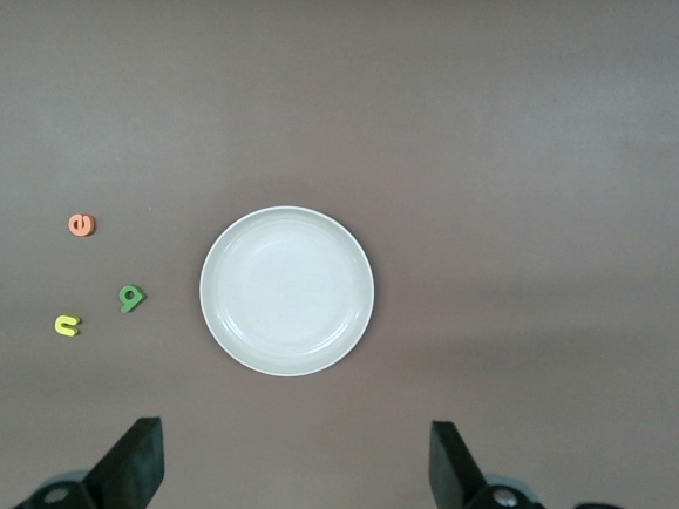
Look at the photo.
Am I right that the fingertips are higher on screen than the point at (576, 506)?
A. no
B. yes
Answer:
B
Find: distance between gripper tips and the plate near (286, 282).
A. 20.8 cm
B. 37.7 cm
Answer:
B
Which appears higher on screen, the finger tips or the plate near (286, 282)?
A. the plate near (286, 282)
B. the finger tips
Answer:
A
